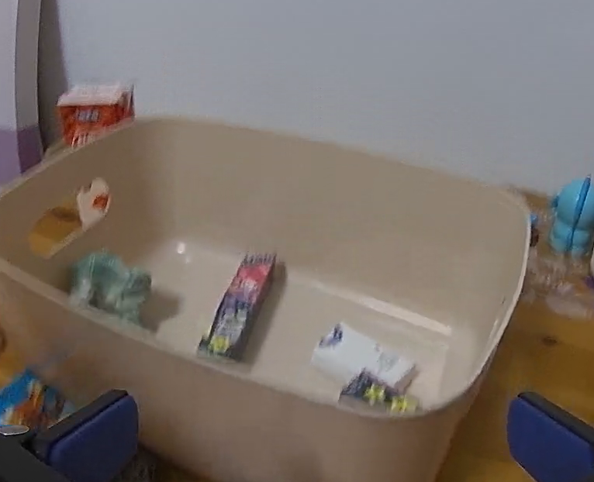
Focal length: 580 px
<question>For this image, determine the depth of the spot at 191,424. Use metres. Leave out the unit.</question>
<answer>0.252</answer>
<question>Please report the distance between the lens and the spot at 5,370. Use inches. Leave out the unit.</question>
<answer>14.4</answer>
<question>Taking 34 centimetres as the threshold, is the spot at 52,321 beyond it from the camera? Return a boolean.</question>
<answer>False</answer>
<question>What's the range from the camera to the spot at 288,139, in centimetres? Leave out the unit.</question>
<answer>39.7</answer>
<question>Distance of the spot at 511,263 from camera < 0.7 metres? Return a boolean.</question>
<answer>True</answer>
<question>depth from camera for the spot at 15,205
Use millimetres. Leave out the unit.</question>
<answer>341</answer>
